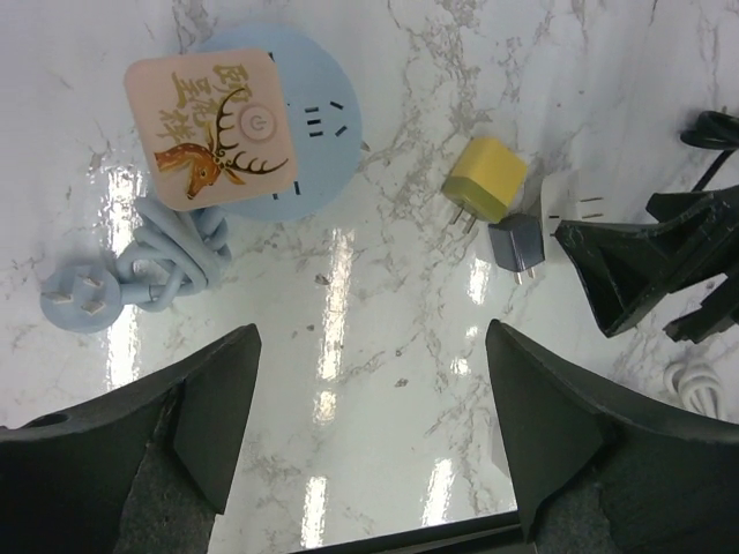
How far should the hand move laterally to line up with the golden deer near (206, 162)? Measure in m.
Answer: Left: 0.065 m
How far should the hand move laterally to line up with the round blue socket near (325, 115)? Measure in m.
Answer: Left: 0.026 m
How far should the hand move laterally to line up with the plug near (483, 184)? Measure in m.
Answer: Right: 0.072 m
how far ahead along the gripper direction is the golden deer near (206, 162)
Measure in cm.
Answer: 6.7 cm
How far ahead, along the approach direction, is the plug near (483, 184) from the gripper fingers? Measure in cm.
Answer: 15.4 cm
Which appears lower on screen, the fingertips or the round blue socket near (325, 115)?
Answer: The fingertips
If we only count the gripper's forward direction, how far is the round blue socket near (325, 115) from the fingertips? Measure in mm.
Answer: 145 mm
